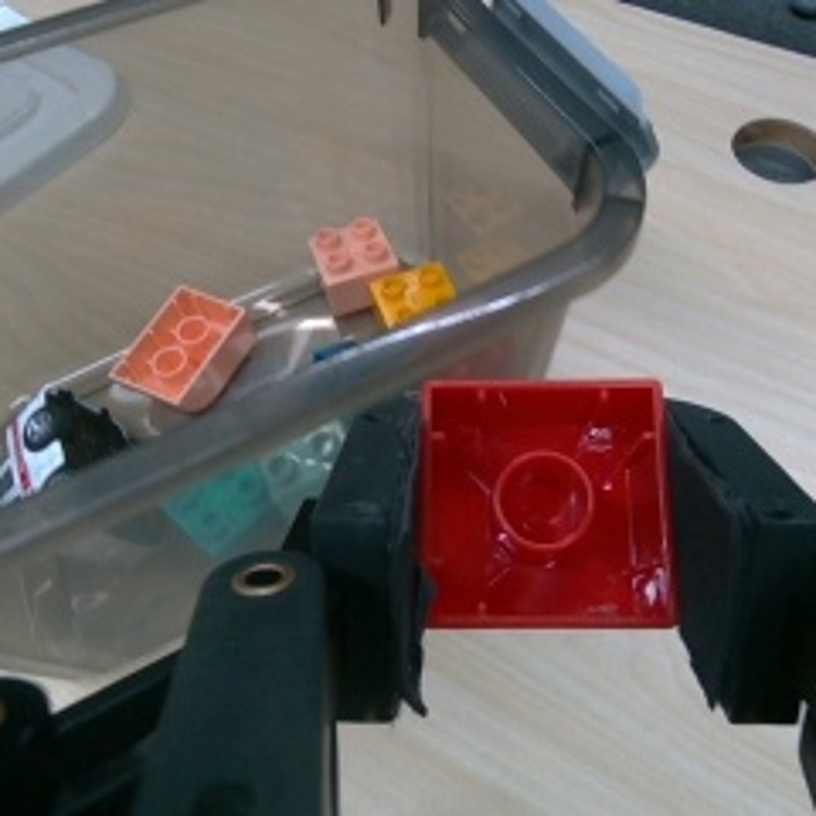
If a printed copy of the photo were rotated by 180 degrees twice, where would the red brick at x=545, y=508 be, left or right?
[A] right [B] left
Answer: [A] right
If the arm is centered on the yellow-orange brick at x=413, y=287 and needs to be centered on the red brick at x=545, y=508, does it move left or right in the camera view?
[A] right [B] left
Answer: [A] right
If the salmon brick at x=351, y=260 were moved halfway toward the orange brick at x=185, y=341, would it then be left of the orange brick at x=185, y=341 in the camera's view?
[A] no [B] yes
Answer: [A] no
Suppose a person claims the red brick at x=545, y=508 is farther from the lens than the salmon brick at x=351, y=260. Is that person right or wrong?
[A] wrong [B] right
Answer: [A] wrong
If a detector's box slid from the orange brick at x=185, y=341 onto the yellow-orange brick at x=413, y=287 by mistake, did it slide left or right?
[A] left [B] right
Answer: [B] right
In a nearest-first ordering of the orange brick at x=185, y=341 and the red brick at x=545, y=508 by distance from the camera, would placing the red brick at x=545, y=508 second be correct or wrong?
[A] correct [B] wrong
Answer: [B] wrong
